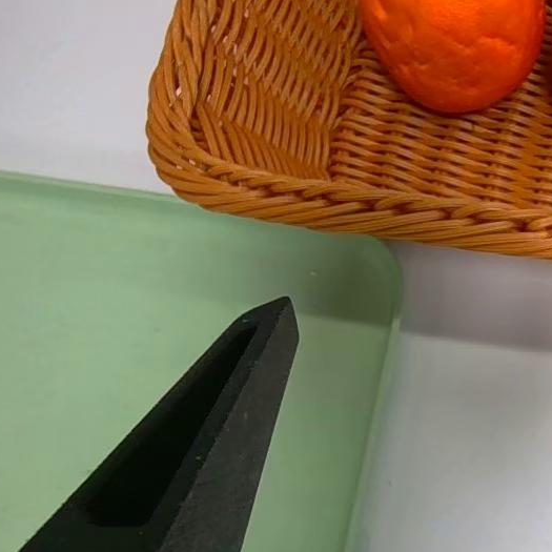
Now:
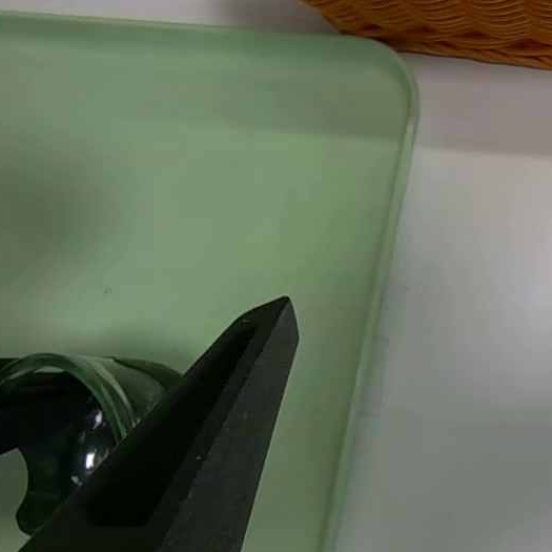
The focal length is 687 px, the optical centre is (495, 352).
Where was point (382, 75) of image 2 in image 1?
[368, 260]
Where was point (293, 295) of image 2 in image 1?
[278, 495]
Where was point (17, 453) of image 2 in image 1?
out of view
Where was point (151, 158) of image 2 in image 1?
[136, 339]
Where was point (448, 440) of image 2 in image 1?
out of view
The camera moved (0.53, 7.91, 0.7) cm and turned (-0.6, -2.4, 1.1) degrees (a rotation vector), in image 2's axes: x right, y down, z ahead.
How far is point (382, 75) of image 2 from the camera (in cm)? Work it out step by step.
Same point in image 1: (368, 260)
Lens distortion: small
Without the rotation = (368, 260) rotated by (0.6, 2.4, -1.1) degrees = (396, 255)
Shift in y = 255 - 75 = 180 px
Pixels from centre = 255 - 352 = -97 px
Depth = (focal length * move down - pixels from centre * move ahead) / shift = (687 * 7.91 - (-97) * 0.7) / 180 = (5434.17 - (-67.9)) / 180 = 5502.07 / 180 = 30.6 cm
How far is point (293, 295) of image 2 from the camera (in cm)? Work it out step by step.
Same point in image 1: (278, 495)
Lens distortion: small
Without the rotation = (278, 495) rotated by (0.6, 2.4, -1.1) degrees = (312, 490)
Shift in y = 490 - 295 = 195 px
Pixels from centre = 490 - 352 = 138 px
Depth = (focal length * move down - pixels from centre * move ahead) / shift = (687 * 7.91 - 138 * 0.7) / 195 = (5434.17 - 96.6) / 195 = 5337.57 / 195 = 27.4 cm
